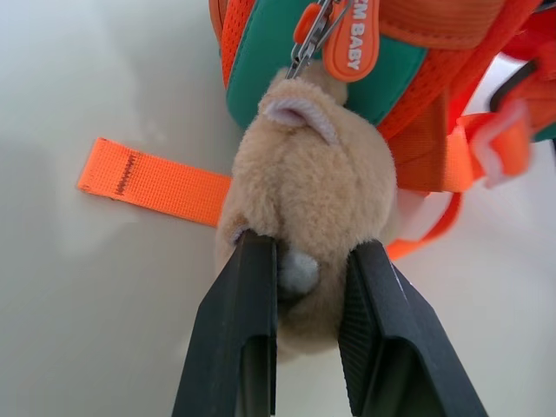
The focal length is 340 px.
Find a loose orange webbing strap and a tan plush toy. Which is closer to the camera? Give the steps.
Loose orange webbing strap: at (147, 184), depth ≈ 13.8 cm
Tan plush toy: at (304, 191), depth ≈ 7.6 cm
Depths: 7.6 < 13.8
Closer to the camera: tan plush toy
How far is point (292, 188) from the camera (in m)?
0.077
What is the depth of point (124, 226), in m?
0.135
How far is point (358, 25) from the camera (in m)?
0.082
